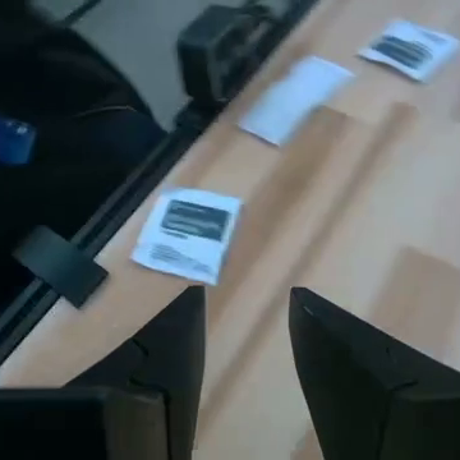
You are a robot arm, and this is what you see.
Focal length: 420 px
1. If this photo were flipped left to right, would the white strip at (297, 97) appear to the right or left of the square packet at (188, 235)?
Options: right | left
left
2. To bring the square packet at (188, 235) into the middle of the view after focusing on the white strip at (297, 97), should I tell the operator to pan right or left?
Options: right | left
left
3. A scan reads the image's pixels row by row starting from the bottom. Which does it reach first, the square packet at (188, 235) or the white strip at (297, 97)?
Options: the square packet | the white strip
the square packet
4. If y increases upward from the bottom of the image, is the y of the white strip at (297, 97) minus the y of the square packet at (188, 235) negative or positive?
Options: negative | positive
positive
